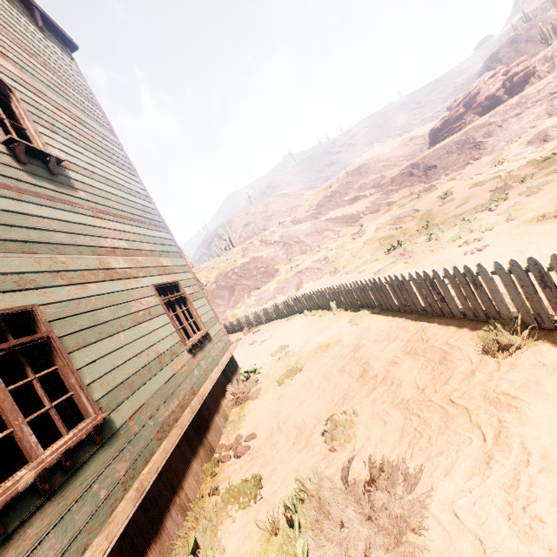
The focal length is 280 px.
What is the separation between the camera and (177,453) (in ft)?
13.8

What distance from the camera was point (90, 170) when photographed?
19.1 feet

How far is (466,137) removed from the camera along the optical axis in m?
33.9

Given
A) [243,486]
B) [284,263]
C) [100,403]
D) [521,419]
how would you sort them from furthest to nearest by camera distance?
[284,263], [243,486], [100,403], [521,419]

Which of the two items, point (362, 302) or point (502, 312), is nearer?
point (502, 312)

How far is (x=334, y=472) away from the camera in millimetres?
3225

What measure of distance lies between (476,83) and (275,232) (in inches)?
1257

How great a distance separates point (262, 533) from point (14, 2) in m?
11.4

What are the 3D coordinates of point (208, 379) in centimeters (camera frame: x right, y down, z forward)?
(-150, 215, 596)

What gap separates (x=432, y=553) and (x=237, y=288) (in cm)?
2598

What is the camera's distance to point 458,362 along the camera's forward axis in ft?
12.9

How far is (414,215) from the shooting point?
2173 cm

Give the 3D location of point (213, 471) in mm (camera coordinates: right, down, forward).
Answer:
(-1040, 3093, 4469)

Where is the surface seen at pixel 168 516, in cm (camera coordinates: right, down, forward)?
(-139, 301, 352)

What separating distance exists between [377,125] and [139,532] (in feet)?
292

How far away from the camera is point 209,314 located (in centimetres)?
798

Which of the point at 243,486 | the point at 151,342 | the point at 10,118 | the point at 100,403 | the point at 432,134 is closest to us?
the point at 100,403

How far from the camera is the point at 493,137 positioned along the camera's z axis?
3139cm

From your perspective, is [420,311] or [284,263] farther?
[284,263]

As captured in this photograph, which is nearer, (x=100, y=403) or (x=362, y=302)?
(x=100, y=403)

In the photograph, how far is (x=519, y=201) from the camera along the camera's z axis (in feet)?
36.9

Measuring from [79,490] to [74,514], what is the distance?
0.18 meters

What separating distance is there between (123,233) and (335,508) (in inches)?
229
